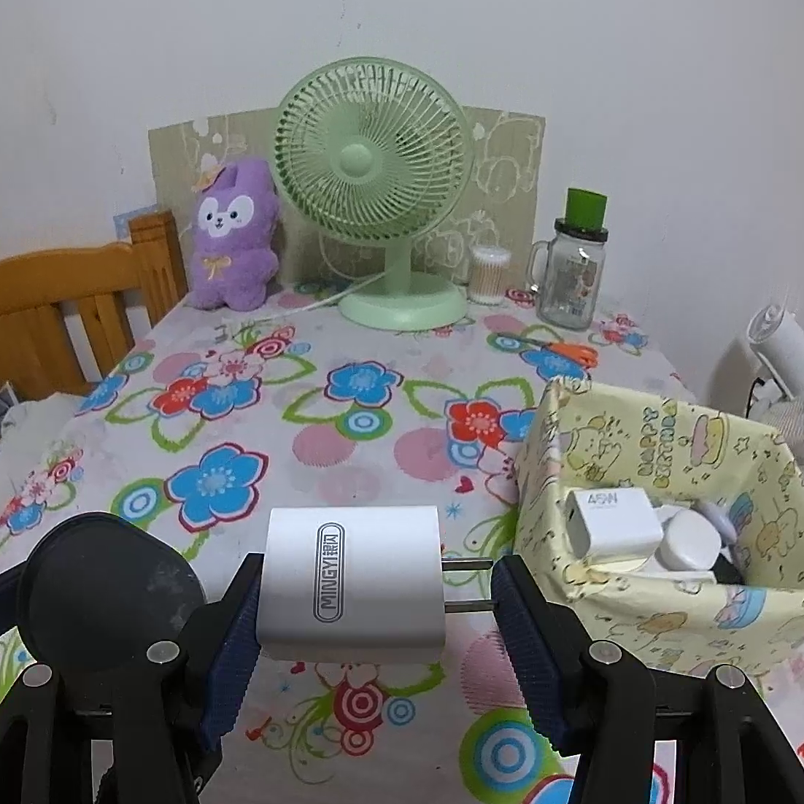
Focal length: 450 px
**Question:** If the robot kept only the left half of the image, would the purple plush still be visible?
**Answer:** Yes.

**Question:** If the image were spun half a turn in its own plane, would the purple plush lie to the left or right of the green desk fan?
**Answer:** Right.

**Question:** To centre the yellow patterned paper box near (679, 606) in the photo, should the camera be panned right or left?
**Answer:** Right.

